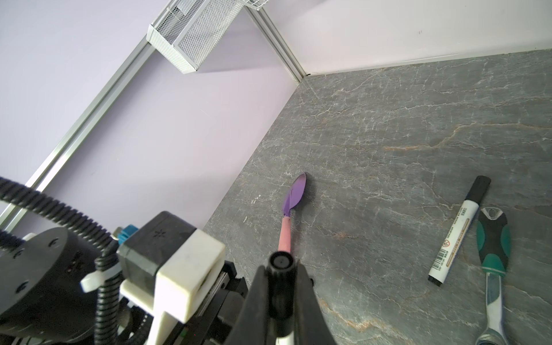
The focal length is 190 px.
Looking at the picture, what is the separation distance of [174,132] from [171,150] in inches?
1.92

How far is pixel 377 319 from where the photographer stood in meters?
0.243

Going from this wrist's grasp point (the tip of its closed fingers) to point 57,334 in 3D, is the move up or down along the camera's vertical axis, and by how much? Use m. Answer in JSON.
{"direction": "down", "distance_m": 0.043}

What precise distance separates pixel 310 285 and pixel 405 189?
0.279 meters

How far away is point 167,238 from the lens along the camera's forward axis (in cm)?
10.6

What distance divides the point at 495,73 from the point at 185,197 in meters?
0.727

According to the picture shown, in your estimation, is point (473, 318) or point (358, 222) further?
point (358, 222)

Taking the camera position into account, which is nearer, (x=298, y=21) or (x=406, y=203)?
(x=406, y=203)

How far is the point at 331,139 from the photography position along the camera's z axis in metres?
0.448

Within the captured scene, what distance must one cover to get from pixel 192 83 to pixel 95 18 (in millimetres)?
215

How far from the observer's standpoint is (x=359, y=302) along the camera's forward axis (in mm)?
264

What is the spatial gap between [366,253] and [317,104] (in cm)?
38.8

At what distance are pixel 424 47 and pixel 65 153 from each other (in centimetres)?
78.7

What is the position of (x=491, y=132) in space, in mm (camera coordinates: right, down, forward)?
(288, -43, 259)

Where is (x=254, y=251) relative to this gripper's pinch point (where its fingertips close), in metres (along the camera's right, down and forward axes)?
(-0.051, 0.125, 0.338)

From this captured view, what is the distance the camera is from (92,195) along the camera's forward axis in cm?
49.0

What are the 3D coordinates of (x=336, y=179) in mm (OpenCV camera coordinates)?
(118, 21, 383)

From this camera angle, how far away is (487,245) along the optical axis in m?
0.203

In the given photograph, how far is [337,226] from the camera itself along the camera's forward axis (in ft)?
1.104

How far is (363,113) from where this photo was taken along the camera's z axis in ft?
1.379

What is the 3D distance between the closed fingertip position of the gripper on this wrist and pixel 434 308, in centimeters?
23.4

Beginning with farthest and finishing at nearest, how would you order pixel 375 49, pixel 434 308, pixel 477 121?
1. pixel 375 49
2. pixel 477 121
3. pixel 434 308

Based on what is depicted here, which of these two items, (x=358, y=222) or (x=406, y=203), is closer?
(x=406, y=203)

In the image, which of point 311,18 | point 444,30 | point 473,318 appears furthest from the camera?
point 311,18

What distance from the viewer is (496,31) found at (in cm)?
29.3

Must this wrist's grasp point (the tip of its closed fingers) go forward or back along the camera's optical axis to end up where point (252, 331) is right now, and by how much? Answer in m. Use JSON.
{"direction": "back", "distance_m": 0.035}

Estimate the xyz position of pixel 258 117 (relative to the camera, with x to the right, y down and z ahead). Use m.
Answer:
(-0.063, -0.160, 0.661)
